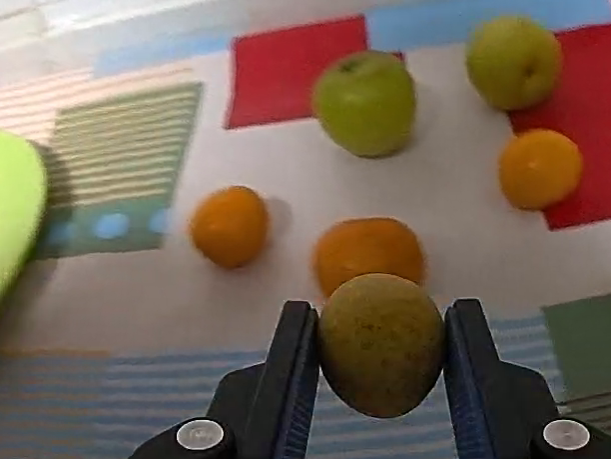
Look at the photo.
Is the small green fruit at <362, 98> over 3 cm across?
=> yes
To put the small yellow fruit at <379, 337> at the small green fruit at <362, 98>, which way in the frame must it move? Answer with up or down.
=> up
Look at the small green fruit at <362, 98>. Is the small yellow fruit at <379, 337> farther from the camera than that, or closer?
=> closer
